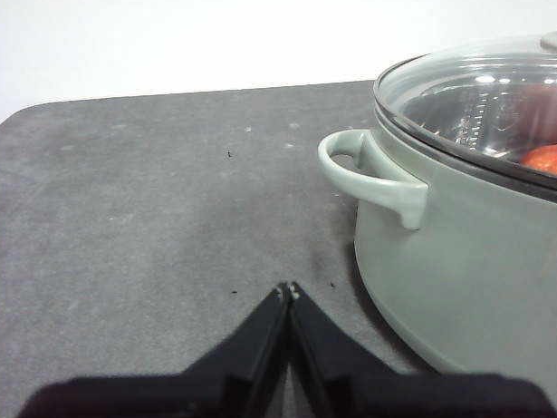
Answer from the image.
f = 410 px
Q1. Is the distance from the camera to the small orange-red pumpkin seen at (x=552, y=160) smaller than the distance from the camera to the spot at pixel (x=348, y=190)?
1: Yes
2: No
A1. 2: No

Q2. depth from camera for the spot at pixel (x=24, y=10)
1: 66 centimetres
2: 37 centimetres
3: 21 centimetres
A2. 1: 66 centimetres

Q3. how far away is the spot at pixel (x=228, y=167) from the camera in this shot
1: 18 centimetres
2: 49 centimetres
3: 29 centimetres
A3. 2: 49 centimetres

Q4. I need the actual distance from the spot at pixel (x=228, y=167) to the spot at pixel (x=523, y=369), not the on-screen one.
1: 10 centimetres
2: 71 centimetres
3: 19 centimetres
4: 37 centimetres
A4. 4: 37 centimetres

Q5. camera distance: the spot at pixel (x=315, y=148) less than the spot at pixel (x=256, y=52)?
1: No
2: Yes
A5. 2: Yes

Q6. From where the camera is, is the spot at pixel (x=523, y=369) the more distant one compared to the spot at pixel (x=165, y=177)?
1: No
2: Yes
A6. 1: No

